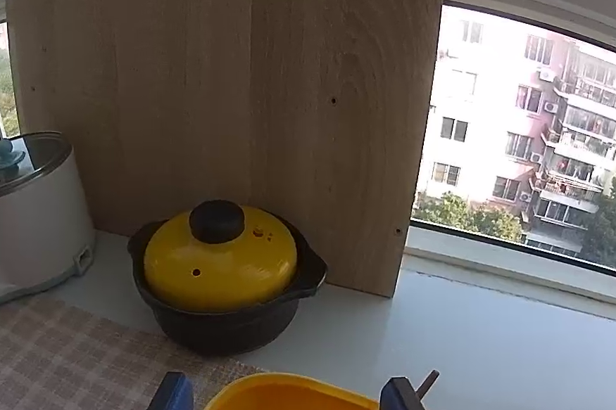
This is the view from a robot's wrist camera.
> Which side of centre, right or left, is the only one the rice cooker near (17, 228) is present in? Answer in JSON.
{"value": "left"}
> Should a centred tool travel away from or towards the right side of the frame to grab the rice cooker? Answer in JSON.
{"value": "away from"}
